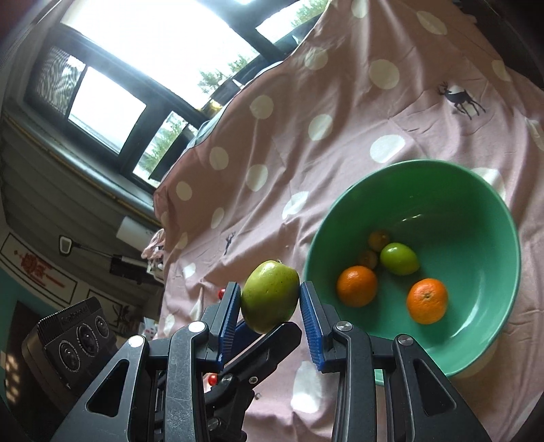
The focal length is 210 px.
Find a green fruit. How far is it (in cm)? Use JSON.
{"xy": [269, 300], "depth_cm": 11.0}
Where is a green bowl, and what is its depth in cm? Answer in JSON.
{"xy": [437, 207], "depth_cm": 17.6}
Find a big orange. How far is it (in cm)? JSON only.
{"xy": [357, 281], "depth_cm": 19.8}
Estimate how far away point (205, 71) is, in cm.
93.4
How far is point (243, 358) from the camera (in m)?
0.094
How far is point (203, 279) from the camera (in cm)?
45.6
